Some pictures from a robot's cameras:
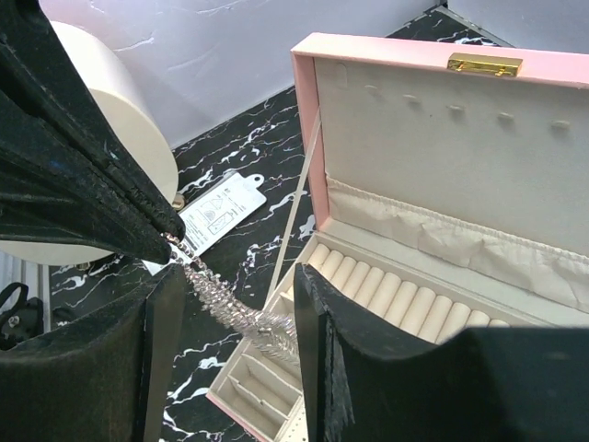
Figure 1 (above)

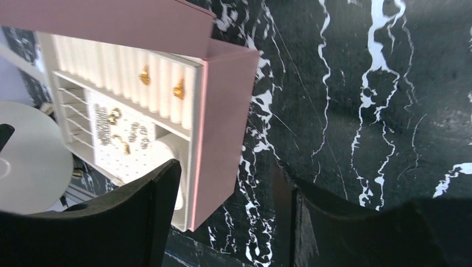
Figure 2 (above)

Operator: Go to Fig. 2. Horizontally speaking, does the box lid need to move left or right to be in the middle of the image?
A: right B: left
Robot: A
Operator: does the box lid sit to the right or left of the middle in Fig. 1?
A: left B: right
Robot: B
